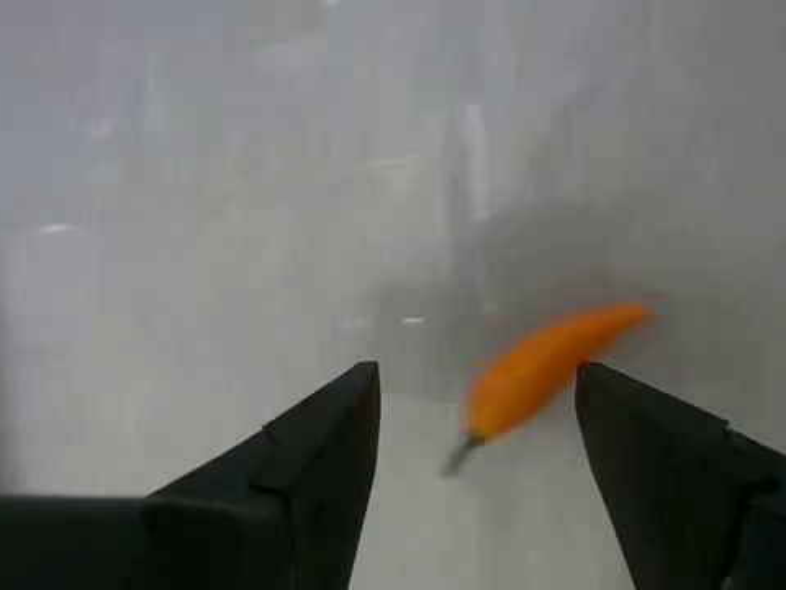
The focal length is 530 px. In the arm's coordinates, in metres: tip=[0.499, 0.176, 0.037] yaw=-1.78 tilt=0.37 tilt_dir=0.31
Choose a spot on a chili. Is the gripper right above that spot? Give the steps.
Chili: at (546, 369)
Spot straight below the gripper: (493, 377)
Gap right in the picture ≈ 0.012 m
Gap up in the picture ≈ 0.002 m
Picture right, in the arm's axes = (cos(yaw), sin(yaw)) = (cos(-1.78), sin(-1.78)) = (-0.208, -0.978)
Picture up, in the arm's axes = (-sin(yaw), cos(yaw)) = (0.978, -0.208)
Move = gap right × picture right + gap up × picture up = 0.012 × (-0.208, -0.978) + 0.002 × (0.978, -0.208) = (-0.001, -0.012) m
Goal = tip + move = (0.499, 0.176) + (-0.001, -0.012) = (0.498, 0.164) m
Distance to move = √((-0.001)² + (-0.012)²) = 0.012 m
Lined up (within 0.02 m)? 0.012 < 0.02, so yes
